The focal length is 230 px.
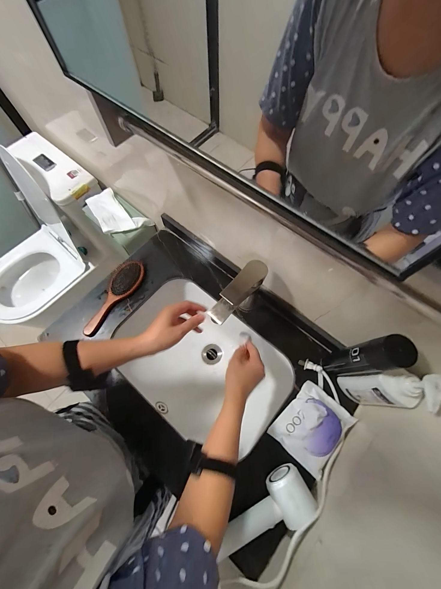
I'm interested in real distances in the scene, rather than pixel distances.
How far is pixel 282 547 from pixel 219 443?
10.23 inches

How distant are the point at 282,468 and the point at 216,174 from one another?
21.64 inches

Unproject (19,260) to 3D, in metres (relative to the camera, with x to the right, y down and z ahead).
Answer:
(-1.014, -0.170, 1.186)

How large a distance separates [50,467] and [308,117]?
71.9cm

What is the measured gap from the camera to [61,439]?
1.113 ft

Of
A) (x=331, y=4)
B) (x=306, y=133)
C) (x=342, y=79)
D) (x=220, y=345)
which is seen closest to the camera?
(x=331, y=4)

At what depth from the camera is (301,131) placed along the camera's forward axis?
51.2 cm

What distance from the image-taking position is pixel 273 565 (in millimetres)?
431

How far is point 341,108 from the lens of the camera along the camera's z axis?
44.1 cm

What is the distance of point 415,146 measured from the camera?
0.404 m

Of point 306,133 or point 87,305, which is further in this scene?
point 87,305

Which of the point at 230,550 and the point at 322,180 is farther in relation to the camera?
the point at 322,180

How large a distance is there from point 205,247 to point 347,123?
0.410 meters

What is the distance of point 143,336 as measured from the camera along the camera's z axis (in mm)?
418

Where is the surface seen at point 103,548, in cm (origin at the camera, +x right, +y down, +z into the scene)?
(-12.4, 26.8, 24.8)

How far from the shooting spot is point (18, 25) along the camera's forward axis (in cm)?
74.2

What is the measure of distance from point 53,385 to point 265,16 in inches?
29.00

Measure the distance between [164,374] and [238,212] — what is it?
0.487 m

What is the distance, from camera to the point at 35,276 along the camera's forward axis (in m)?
1.209

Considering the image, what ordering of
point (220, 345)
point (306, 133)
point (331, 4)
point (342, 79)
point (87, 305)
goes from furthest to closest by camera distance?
1. point (220, 345)
2. point (87, 305)
3. point (306, 133)
4. point (342, 79)
5. point (331, 4)

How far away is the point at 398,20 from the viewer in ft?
1.118

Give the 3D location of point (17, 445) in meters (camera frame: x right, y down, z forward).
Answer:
(-0.235, 0.176, 0.273)

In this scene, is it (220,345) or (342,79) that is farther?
(220,345)
